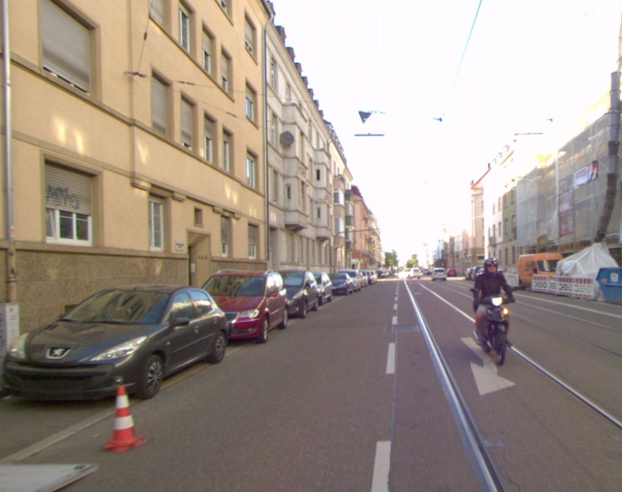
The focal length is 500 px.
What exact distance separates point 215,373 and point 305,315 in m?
8.40

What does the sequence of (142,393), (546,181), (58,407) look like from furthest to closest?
1. (546,181)
2. (142,393)
3. (58,407)

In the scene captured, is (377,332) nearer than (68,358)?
No

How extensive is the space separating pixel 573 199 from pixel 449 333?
2217 centimetres

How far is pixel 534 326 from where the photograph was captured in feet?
40.8

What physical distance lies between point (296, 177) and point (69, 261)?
21123 mm

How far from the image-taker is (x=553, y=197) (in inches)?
1532

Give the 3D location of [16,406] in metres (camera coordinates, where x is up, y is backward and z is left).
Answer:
(-1.89, -6.66, 3.30)

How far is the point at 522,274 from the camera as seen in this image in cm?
3229

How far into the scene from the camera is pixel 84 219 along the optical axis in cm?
1307

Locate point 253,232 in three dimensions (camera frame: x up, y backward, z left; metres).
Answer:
(0.61, -25.98, 2.51)

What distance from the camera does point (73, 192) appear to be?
42.1ft

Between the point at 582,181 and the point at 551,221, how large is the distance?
25.4 feet

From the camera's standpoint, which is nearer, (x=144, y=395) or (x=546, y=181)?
(x=144, y=395)

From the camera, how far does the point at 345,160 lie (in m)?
62.8

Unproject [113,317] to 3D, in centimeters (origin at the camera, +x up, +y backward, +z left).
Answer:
(-102, -771, 262)

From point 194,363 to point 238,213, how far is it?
14.8m

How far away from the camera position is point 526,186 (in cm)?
4057

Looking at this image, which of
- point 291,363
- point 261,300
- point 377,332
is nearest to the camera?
point 291,363

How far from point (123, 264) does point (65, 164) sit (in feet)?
9.66

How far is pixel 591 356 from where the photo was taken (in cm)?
809

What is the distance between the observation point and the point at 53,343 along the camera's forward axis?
7050mm

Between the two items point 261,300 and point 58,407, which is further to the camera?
point 261,300
